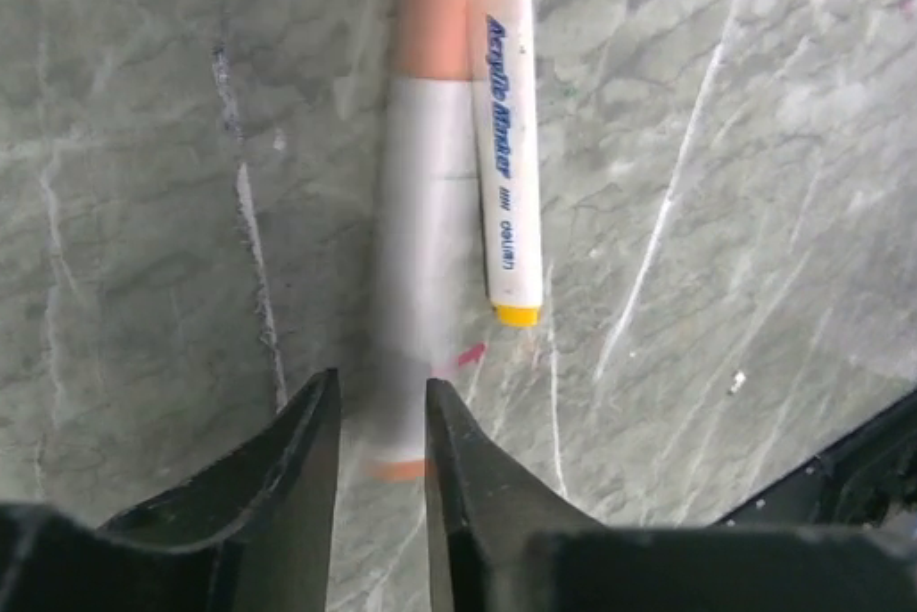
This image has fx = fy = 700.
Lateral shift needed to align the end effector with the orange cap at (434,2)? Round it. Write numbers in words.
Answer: Right one centimetre
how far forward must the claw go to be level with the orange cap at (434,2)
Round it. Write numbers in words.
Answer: Five centimetres
